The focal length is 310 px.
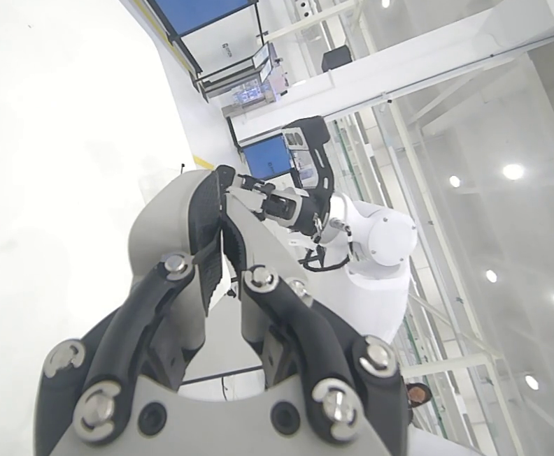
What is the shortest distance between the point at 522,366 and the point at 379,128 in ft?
10.238

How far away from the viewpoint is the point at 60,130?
24.5 cm

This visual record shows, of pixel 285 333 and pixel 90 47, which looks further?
pixel 90 47

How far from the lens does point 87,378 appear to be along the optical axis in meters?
0.068

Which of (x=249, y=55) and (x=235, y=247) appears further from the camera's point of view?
(x=249, y=55)

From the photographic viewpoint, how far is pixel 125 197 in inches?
13.14

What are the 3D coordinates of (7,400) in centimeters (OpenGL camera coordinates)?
(-15.2, -9.6, -16.4)

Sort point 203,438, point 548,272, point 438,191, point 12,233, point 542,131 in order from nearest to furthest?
point 203,438
point 12,233
point 542,131
point 548,272
point 438,191

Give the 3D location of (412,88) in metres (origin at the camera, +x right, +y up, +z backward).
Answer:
(1.274, 1.410, -3.210)

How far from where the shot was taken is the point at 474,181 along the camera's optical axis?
3998mm

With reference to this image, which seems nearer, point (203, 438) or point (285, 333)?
point (203, 438)

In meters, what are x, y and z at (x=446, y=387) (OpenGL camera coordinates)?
(2.026, -1.934, -4.863)

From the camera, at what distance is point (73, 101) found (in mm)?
272

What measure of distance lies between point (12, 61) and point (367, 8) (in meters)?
4.958

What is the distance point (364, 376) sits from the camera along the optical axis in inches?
3.06

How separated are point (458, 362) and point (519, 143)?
260.1 cm

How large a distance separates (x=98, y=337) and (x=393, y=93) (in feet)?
11.961

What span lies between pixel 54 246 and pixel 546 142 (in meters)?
4.055

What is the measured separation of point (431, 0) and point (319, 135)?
4.184 m

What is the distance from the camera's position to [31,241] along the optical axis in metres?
0.195

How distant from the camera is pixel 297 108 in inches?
132.75

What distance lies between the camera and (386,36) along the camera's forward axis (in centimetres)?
399.4

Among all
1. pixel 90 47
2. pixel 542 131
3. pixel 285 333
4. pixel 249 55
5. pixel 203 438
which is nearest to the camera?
pixel 203 438
